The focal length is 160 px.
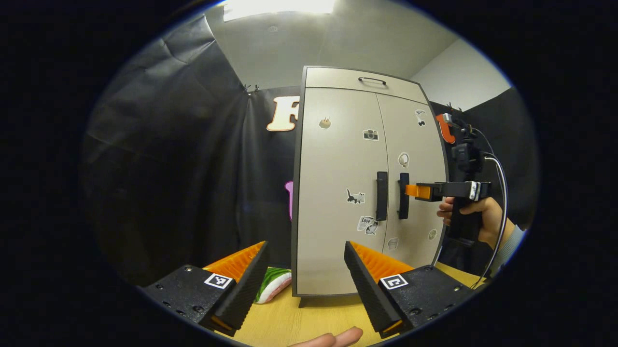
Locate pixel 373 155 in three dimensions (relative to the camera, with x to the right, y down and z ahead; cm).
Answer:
(18.5, -6.6, 40.7)

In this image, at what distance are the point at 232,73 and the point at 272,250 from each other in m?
1.207

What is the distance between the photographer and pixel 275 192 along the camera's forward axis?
85.1cm

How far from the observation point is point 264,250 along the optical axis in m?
0.129

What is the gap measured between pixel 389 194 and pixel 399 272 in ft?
1.172

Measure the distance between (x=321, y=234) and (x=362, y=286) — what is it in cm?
31.7

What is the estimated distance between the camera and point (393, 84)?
45.7 centimetres

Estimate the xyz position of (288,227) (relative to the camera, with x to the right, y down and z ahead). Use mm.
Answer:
(-113, 337, 832)

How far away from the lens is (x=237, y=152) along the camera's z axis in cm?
85.5

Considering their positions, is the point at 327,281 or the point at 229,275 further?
the point at 327,281

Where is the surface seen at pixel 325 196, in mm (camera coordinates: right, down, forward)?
(43, 60, 394)

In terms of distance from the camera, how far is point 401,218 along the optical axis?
349mm

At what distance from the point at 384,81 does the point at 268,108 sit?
2.466 ft

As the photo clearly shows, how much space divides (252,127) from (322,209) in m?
0.791

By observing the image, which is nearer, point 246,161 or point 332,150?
point 332,150

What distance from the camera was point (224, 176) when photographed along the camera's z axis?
28.78 inches

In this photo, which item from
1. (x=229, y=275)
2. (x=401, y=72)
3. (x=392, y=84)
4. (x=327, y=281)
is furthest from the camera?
(x=401, y=72)

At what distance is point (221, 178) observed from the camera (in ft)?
2.318

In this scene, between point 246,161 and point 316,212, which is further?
point 246,161

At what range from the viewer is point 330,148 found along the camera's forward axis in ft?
1.348

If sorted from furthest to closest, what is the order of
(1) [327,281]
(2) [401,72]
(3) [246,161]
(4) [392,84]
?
(2) [401,72], (3) [246,161], (4) [392,84], (1) [327,281]

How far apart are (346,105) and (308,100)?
0.398 ft

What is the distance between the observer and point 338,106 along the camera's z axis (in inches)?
17.13
